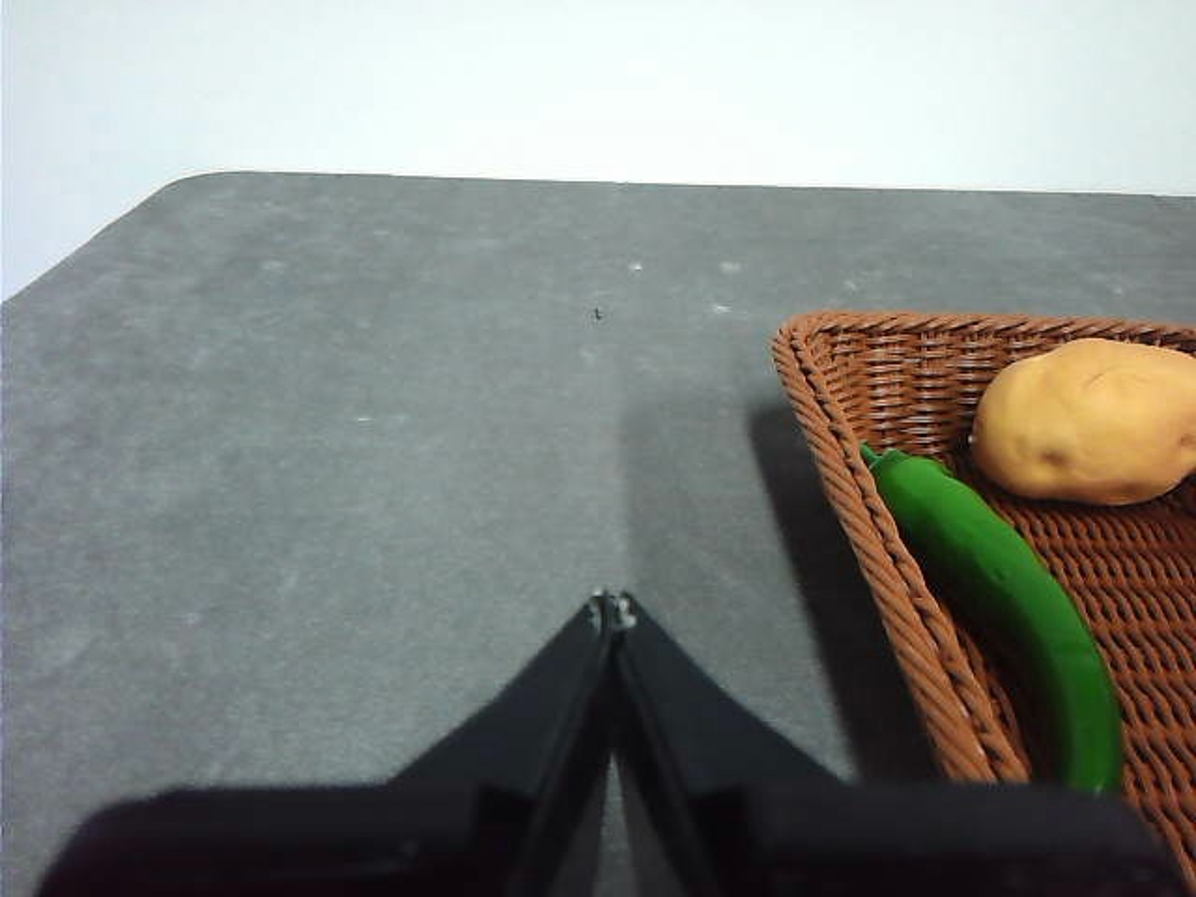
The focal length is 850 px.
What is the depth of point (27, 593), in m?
0.296
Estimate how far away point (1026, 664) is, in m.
0.250
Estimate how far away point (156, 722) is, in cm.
25.4
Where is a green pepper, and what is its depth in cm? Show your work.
Pixel: (974, 555)
Endpoints: (912, 456), (1120, 775)
Apparent size = √((1120 − 912)² + (775 − 456)²) = 381 px
Actual size ≈ 12.5 cm
Distance = focal length × actual size ÷ apparent size = 850 × 12.5 ÷ 381 = 27.9 cm
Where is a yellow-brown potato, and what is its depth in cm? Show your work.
Pixel: (1086, 421)
Endpoints: (1083, 339), (1083, 501)
Apparent size = 501 − 339 = 162 px
Actual size ≈ 6.4 cm
Distance = focal length × actual size ÷ apparent size = 850 × 6.4 ÷ 162 = 33.6 cm
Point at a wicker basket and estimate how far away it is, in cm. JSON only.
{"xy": [882, 378], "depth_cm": 37.3}
